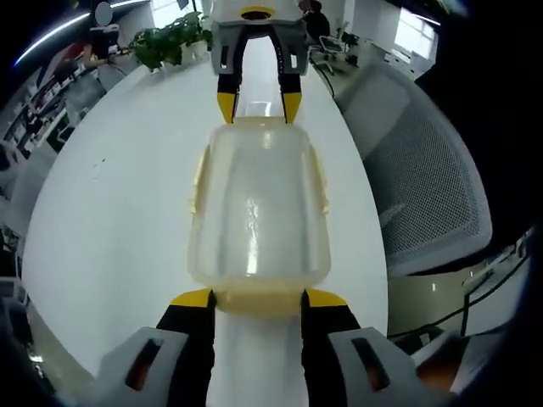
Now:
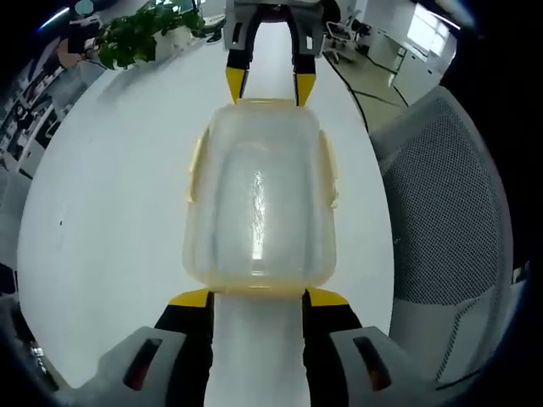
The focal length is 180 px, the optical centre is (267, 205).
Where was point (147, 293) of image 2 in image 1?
[185, 170]
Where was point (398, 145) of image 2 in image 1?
[353, 98]
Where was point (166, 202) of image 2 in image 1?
[207, 125]
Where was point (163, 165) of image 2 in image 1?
[203, 112]
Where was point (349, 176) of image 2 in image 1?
[319, 113]
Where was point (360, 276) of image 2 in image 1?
[333, 154]
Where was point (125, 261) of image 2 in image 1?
[170, 157]
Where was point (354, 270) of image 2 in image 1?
[328, 150]
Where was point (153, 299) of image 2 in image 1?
[190, 172]
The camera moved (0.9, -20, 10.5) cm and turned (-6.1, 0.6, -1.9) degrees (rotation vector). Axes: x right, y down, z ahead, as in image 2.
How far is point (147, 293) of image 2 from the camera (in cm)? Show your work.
Match in image 1: (185, 170)
Lens distortion: too large to triangulate
Estimated depth ≈ 16.2 cm
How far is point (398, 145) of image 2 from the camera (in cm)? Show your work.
Match in image 1: (353, 98)
Lens distortion: too large to triangulate
Estimated depth ≈ 22.3 cm
